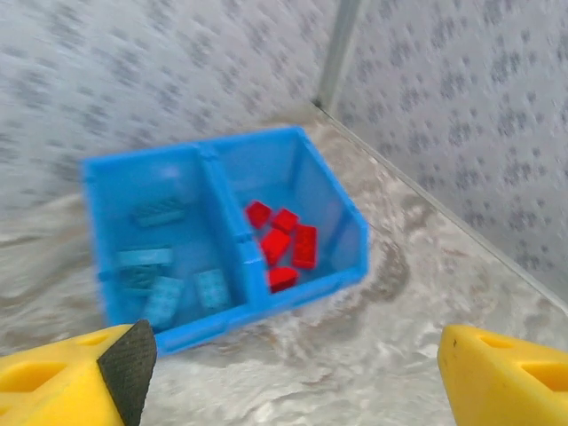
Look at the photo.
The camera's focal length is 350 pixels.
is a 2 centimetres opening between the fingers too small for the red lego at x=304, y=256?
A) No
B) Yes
B) Yes

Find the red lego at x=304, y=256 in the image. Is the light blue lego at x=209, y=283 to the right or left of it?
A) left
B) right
A) left

